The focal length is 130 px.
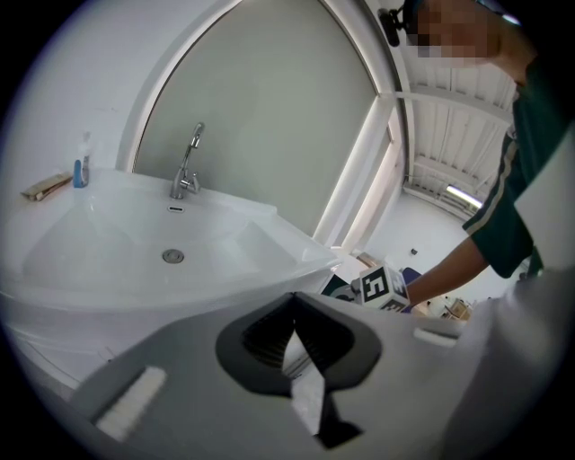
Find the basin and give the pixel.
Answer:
(136, 246)

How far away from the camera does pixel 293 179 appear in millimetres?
954

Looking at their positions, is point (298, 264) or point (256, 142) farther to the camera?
point (256, 142)

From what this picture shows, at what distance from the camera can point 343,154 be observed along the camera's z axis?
3.839 feet

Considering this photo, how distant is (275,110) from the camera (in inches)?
24.48

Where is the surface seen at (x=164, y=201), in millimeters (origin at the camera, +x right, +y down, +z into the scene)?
(-401, -88, 343)

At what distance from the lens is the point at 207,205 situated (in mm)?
466

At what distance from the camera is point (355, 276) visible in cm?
114.6

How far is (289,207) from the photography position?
1068 millimetres

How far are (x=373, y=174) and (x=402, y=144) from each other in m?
0.858

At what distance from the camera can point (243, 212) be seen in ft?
1.996

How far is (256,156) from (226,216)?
41.4 cm

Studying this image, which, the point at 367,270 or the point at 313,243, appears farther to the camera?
the point at 313,243

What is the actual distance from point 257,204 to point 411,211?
4.100 m

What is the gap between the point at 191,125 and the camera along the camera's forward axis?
1.421ft

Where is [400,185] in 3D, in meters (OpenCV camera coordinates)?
(2.690, -1.054, 2.652)

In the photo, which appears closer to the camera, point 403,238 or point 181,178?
point 181,178

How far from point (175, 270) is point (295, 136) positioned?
0.941 meters
